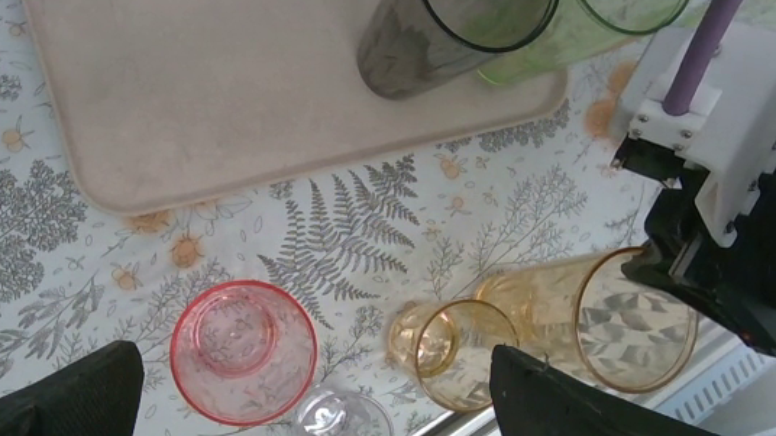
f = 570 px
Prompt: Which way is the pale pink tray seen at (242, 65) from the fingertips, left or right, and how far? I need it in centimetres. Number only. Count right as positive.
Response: -5.2

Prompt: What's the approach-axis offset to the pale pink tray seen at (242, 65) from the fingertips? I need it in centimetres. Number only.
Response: 29.5

